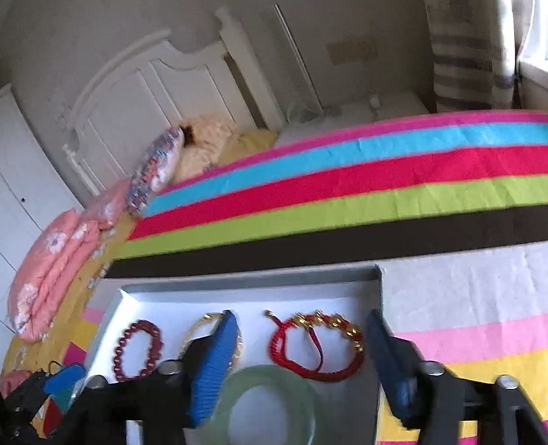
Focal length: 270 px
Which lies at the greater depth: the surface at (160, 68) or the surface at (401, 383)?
surface at (160, 68)
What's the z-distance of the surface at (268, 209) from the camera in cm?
31.9
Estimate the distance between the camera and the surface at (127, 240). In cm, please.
47.7
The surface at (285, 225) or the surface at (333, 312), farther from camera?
surface at (285, 225)
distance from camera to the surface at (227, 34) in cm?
84.3
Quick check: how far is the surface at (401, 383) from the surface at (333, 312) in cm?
11.2
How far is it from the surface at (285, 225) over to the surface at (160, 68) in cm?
115.2
